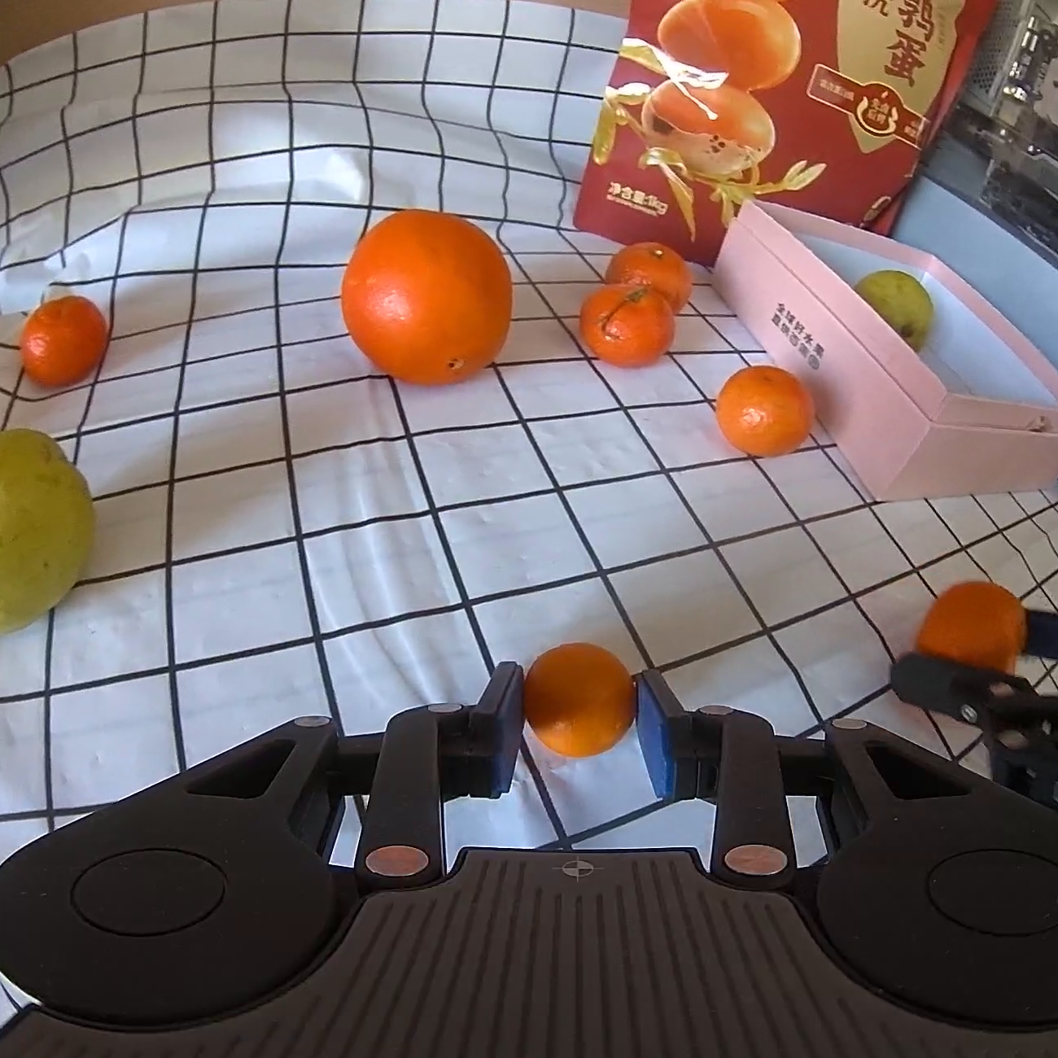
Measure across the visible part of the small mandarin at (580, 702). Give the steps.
Real span ≈ 2.9 cm
Opposite edges: (580, 642), (580, 758)
Span in the image = 758 − 642 = 116 px
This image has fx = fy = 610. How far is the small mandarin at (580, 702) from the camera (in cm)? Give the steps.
Depth = focal length × real span ÷ span in the image = 610 × 2.9 ÷ 116 = 15.2 cm
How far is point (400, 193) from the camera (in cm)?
30.3
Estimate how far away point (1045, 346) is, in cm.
33.4
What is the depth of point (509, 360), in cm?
27.3
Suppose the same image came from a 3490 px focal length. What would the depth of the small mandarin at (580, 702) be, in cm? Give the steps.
Depth = focal length × real span ÷ span in the image = 3490 × 2.9 ÷ 116 = 87.2 cm
